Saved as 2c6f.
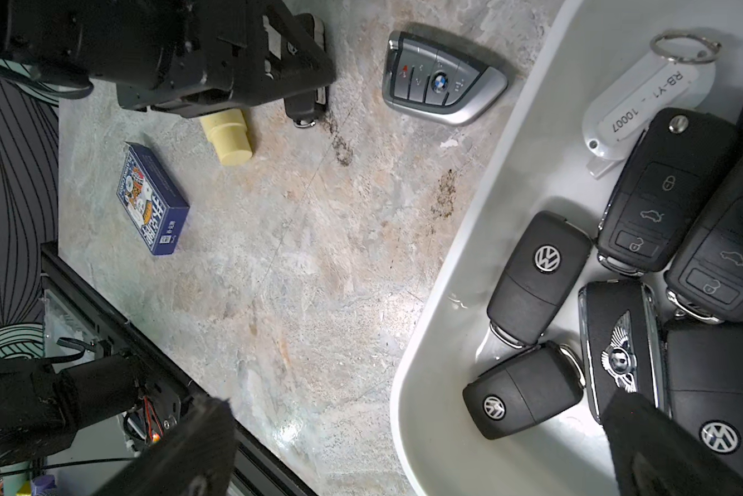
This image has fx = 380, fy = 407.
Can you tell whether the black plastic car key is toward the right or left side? right
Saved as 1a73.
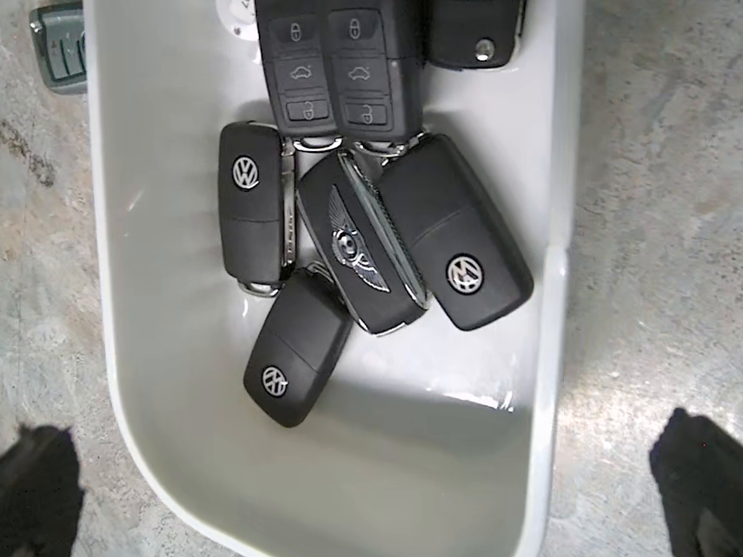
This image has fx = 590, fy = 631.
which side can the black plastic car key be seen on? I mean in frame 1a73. left
